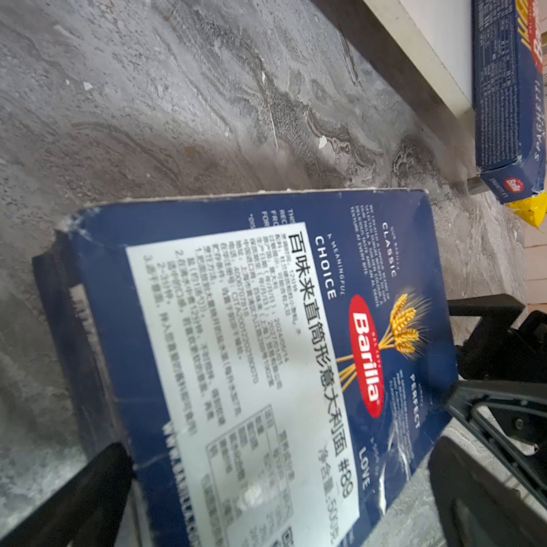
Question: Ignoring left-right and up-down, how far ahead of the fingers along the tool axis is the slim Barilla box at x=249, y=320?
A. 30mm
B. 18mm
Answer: B.

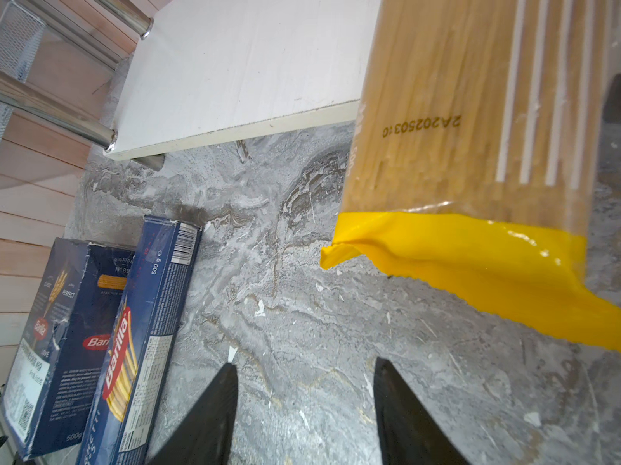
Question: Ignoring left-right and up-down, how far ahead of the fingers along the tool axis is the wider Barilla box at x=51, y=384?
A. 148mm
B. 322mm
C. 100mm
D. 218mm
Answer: C.

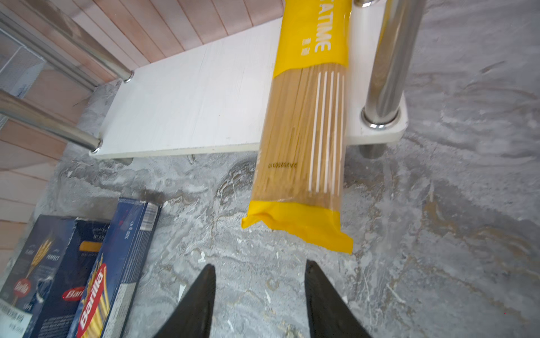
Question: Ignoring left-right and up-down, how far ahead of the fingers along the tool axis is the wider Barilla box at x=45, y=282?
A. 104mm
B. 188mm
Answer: A.

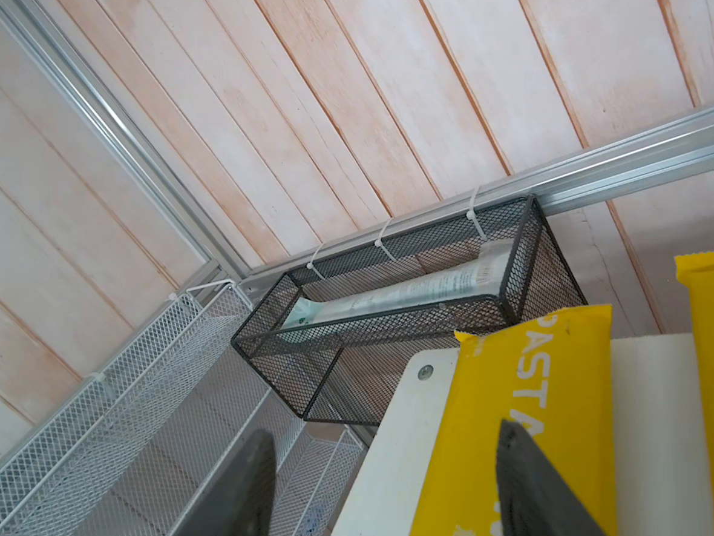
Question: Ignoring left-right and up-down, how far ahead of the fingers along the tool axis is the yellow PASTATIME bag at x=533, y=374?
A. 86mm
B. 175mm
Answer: A.

